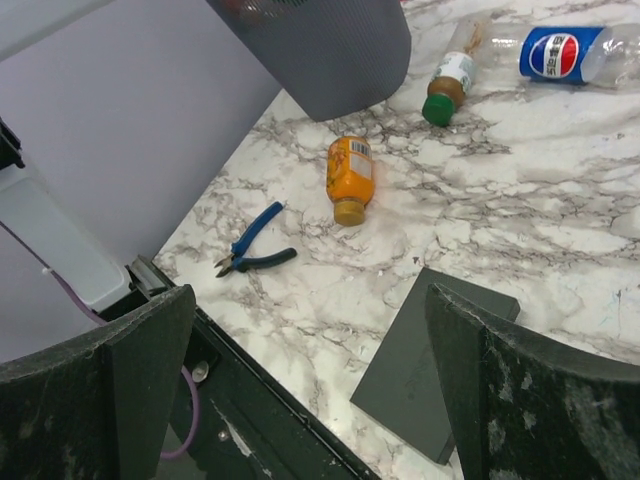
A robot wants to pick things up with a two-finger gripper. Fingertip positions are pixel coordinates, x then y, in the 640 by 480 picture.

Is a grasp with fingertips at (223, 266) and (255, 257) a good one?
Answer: No

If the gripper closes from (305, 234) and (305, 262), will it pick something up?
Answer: No

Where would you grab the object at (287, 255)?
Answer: [[231, 280], [251, 254]]

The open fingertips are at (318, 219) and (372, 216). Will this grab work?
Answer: No

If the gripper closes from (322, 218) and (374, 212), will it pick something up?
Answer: No

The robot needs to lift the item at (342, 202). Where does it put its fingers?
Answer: [[323, 184], [374, 172]]

